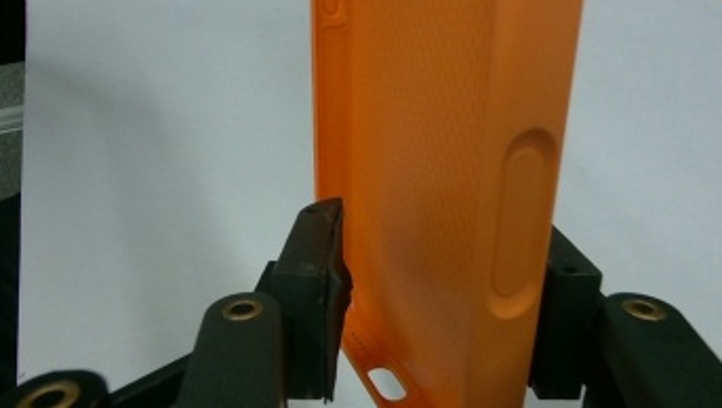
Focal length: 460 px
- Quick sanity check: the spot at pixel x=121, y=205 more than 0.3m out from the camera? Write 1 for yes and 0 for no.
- 0
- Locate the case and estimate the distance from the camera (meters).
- x=447, y=167, 0.070m
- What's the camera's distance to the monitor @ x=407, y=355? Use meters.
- The camera can't see the monitor from here.
